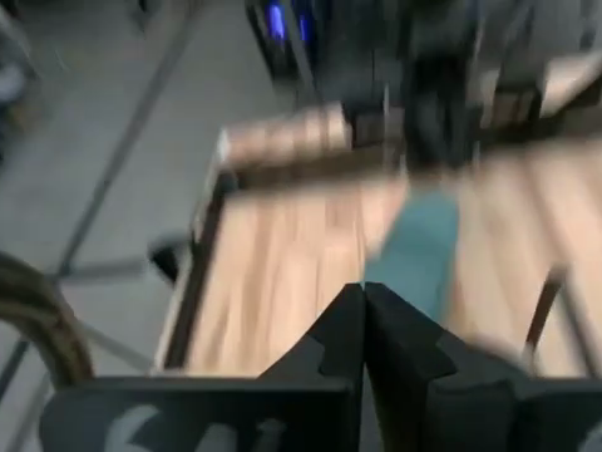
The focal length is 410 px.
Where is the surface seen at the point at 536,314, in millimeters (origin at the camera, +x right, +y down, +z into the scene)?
(261, 98, 432)

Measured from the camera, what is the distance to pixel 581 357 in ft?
1.297

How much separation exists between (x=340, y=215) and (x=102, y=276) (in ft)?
6.028

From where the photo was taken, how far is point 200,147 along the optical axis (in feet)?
8.456

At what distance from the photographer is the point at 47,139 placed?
3.343 meters

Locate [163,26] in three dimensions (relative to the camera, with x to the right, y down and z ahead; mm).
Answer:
(-1371, -1996, 4166)

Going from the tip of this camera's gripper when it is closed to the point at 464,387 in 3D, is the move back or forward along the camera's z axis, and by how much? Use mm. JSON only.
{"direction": "back", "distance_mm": 54}

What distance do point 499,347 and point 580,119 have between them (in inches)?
15.23

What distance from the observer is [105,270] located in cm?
212.6

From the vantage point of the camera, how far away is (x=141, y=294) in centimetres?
193.9

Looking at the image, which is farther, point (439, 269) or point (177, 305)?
point (177, 305)

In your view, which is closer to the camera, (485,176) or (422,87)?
(422,87)

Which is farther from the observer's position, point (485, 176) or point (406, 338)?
point (485, 176)

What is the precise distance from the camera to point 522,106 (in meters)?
0.385

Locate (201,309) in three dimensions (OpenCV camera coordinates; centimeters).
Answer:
(-14.2, 12.0, 59.3)

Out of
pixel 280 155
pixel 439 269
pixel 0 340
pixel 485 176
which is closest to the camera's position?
pixel 439 269

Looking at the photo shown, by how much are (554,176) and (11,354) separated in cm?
241.7

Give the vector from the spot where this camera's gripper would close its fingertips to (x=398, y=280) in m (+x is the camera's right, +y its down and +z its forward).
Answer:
(0.093, 0.042, 0.344)

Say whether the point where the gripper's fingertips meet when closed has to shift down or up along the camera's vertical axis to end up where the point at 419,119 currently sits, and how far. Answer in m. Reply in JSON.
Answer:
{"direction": "up", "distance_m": 0.123}

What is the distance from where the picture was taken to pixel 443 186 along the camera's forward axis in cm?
60.1

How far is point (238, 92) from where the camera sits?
113.02 inches

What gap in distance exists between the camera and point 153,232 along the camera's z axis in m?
2.196

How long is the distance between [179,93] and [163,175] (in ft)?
3.073

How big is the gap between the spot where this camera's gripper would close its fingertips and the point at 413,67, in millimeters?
349

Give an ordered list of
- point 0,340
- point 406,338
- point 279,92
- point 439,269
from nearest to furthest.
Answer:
point 406,338 → point 439,269 → point 0,340 → point 279,92

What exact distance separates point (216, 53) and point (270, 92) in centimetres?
98.5

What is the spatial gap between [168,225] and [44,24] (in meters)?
4.780
